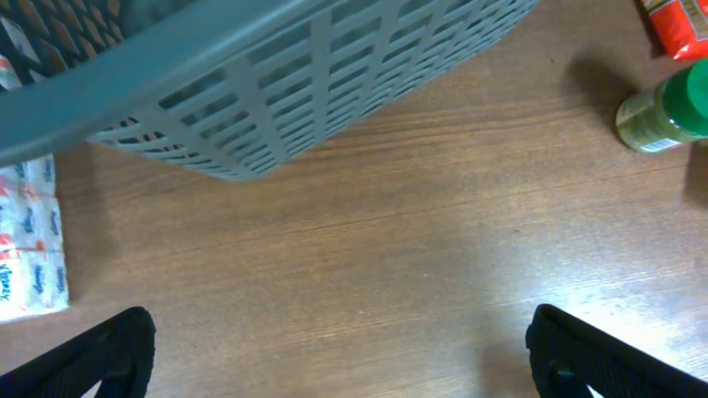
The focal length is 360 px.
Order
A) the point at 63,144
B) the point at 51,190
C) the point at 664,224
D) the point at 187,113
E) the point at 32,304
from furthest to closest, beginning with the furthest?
the point at 664,224 → the point at 51,190 → the point at 32,304 → the point at 187,113 → the point at 63,144

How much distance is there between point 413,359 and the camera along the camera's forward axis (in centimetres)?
34.5

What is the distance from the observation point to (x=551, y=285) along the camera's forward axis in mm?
362

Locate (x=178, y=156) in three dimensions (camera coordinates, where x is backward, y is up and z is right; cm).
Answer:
(-19.2, 2.3, -9.4)

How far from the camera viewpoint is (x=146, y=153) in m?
0.173

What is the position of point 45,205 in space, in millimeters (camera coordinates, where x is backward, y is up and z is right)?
(-332, -5, -289)

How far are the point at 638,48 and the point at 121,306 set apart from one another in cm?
62.2

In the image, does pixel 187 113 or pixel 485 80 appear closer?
pixel 187 113

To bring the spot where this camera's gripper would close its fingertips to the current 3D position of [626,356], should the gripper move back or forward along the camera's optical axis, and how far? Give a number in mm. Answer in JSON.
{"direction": "back", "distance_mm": 32}

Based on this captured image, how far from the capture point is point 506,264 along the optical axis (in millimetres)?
364

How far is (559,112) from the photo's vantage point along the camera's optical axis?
1.293 ft

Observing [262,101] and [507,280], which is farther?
[507,280]

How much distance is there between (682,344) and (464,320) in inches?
8.80

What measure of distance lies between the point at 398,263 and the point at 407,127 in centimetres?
14.3

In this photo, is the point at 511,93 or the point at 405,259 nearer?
the point at 405,259

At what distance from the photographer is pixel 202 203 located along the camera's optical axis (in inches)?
14.15

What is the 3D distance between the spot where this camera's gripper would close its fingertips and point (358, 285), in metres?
0.264

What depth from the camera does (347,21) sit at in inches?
5.65

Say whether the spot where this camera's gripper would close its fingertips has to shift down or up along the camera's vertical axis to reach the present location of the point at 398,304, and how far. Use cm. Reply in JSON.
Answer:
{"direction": "down", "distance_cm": 6.9}

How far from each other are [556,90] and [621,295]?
0.228 meters

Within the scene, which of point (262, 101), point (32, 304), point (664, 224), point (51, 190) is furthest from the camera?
point (664, 224)

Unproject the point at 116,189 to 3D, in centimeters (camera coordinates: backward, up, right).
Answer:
(-35.8, 1.0, -23.9)

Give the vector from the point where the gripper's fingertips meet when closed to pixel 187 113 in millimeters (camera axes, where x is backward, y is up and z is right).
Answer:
(-51, 69, -67)

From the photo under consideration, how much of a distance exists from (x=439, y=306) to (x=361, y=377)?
0.101 metres

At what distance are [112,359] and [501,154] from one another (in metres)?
0.383

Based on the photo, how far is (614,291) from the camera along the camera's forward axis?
36.4cm

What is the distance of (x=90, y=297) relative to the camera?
340 millimetres
